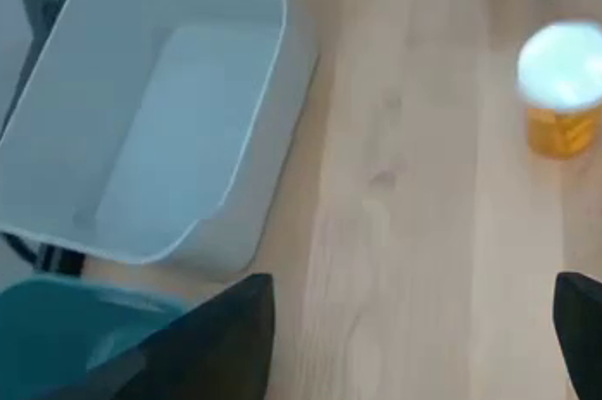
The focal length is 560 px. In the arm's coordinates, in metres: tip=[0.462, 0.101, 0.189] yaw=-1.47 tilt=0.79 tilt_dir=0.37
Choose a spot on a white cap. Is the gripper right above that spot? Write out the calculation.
White cap: at (571, 57)
Where the gripper would land: (486, 388)
Error right in the picture ≈ 0.055 m
Error up in the picture ≈ 0.136 m
Picture right, in the arm's axes = (cos(yaw), sin(yaw)) = (cos(-1.47), sin(-1.47)) = (0.101, -0.995)
Picture up, in the arm's axes = (-sin(yaw), cos(yaw)) = (0.995, 0.101)
Move = error right × picture right + error up × picture up = 0.055 × (0.101, -0.995) + 0.136 × (0.995, 0.101) = (0.141, -0.041) m
Goal = tip + move = (0.462, 0.101) + (0.141, -0.041) = (0.603, 0.060) m
Length of the move = √(0.141² + (-0.041)²) = 0.147 m
Lined up (within 0.02 m)? 0.147 ≥ 0.02, so no
